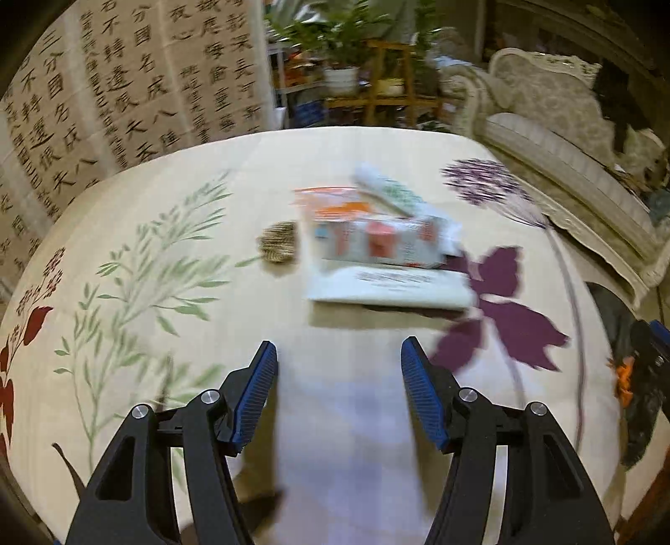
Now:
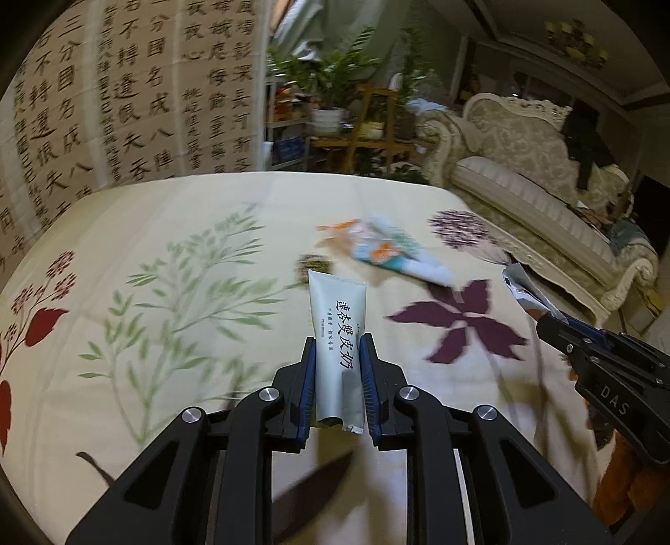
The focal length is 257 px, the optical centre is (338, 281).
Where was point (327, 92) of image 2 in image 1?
[339, 52]
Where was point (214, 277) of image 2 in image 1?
[168, 259]
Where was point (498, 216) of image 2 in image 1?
[534, 175]
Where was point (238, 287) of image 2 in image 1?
[187, 269]
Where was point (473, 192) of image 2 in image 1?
[506, 150]
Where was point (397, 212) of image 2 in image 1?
[400, 162]
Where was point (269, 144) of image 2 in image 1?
[282, 109]
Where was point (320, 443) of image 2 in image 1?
[242, 473]
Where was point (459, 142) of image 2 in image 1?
[487, 97]
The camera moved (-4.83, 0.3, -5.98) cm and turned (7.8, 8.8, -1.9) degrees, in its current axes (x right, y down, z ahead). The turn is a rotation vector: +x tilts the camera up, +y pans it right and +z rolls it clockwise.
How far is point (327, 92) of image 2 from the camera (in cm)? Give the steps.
In image 1: (339, 52)
Lens distortion: too large to triangulate
Estimated depth ≈ 98.0 cm
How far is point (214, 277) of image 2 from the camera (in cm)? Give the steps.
In image 1: (168, 259)
Lens distortion: too large to triangulate
Estimated depth ≈ 20.6 cm
